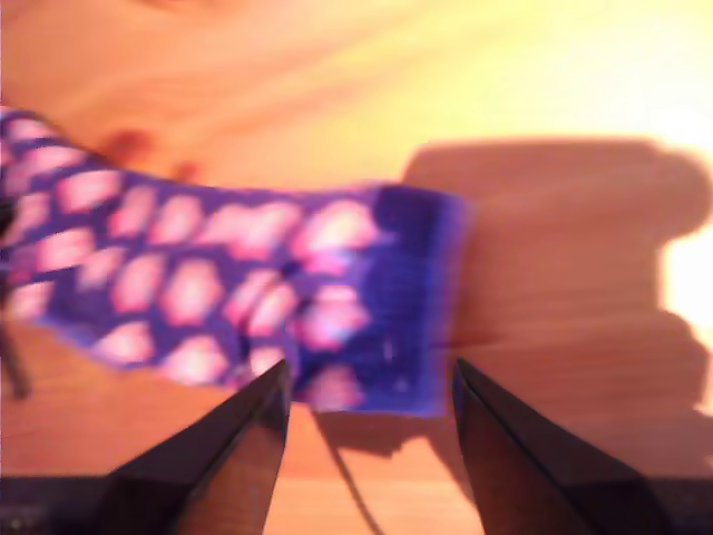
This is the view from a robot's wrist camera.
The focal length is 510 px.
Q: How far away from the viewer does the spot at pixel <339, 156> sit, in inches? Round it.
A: 7 in.
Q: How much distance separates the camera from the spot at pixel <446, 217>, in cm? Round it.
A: About 16 cm from the camera.
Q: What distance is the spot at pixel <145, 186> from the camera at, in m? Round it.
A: Maybe 0.22 m.
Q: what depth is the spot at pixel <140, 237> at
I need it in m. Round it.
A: It's about 0.21 m away.
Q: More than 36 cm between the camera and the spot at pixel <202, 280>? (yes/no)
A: No
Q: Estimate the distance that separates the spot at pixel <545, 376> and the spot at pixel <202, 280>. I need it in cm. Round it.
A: Best guess: 13 cm.
